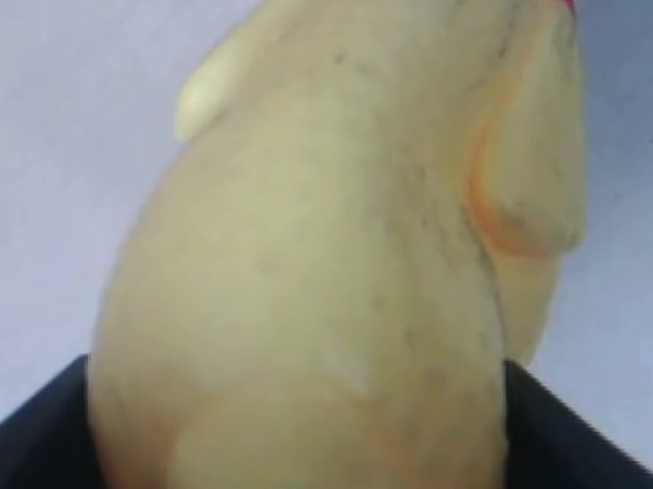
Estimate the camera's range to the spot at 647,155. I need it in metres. 0.234 m
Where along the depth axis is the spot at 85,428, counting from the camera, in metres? 0.098 m
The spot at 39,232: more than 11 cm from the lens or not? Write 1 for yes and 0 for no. 1
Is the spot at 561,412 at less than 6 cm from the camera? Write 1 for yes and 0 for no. 0
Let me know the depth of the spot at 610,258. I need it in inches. 9.1 in
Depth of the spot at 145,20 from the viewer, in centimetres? 22.0 cm
